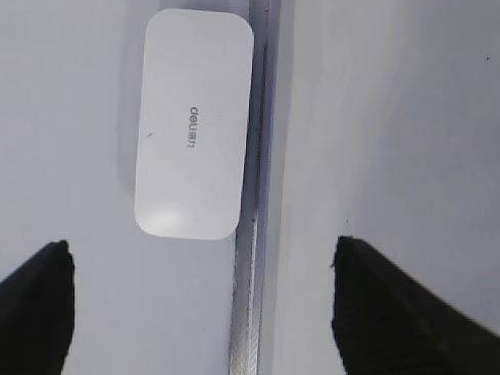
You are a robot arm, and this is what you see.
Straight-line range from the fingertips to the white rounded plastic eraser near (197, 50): 0.183 meters.
